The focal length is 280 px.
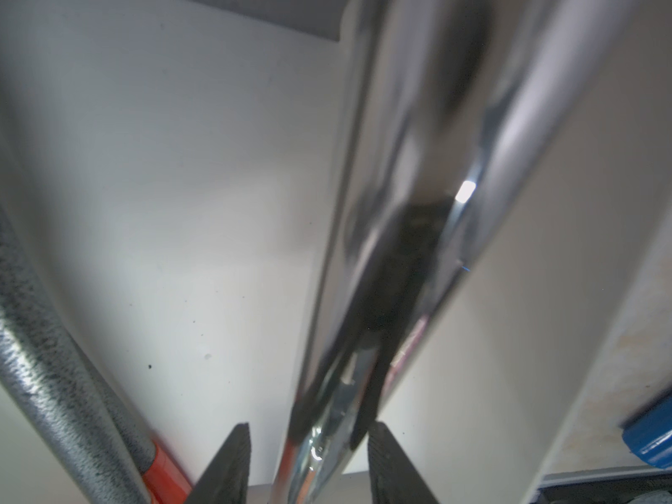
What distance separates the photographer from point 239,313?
0.139m

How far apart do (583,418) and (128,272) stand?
0.311m

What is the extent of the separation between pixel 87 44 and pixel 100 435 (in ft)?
0.472

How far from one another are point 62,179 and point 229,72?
0.075 metres

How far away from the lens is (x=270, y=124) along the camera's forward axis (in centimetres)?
9.9

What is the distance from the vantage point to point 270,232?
0.119m

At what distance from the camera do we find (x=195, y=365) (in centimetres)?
15.5

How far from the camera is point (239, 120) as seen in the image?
0.097m

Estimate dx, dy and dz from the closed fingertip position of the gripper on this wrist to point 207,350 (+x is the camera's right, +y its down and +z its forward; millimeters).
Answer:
(-64, -3, 57)

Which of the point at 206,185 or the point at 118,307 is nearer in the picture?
the point at 206,185

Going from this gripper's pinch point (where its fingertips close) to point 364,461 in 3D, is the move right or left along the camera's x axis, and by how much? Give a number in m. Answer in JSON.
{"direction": "right", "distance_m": 0.029}

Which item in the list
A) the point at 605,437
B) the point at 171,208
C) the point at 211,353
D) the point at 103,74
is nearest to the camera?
the point at 103,74

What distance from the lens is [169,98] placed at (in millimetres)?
91

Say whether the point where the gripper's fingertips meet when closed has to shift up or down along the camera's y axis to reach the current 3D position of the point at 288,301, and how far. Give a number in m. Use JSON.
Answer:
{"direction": "up", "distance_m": 0.031}

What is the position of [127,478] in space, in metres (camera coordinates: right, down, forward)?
(-0.108, 0.109, 0.133)

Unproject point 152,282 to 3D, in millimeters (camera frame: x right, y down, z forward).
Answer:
(-86, 13, 125)

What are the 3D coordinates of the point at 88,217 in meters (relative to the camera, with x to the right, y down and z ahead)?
(-0.101, -0.013, 0.107)

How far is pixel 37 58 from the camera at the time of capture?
0.082 m

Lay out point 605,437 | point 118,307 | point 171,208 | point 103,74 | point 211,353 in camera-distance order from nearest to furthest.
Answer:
point 103,74
point 171,208
point 118,307
point 211,353
point 605,437

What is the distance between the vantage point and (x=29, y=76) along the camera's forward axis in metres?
0.084

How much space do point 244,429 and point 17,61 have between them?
12.8 cm

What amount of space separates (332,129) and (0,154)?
0.398 ft

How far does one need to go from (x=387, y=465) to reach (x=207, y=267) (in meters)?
0.099

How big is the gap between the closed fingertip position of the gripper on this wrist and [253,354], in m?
0.074

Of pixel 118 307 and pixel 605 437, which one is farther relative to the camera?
pixel 605 437

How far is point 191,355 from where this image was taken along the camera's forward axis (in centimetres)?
15.1

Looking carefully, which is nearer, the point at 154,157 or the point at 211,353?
the point at 154,157
